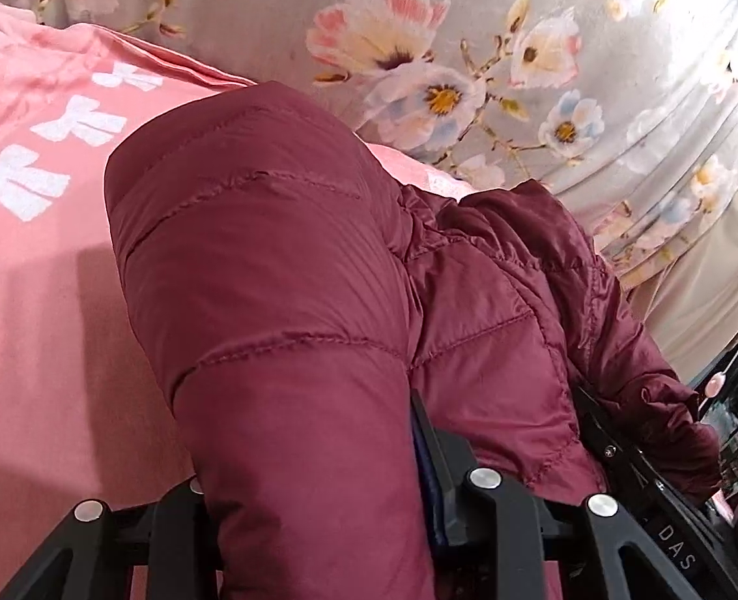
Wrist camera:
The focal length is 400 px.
Depth estimate for pixel (495, 185), please.
Answer: It's about 31.3 inches away.
Depth estimate for pixel (286, 355), please.
Answer: It's about 3.0 inches away.
Depth estimate for pixel (540, 177), please.
Answer: It's about 30.8 inches away.
Depth estimate for pixel (141, 14), please.
Answer: It's about 15.4 inches away.
Depth estimate for pixel (65, 292), please.
Answer: It's about 7.5 inches away.
Depth estimate for pixel (98, 390), please.
Answer: It's about 6.5 inches away.
Compute the depth of pixel (88, 587) in camera coordinates.
Answer: It's 1.6 inches away.
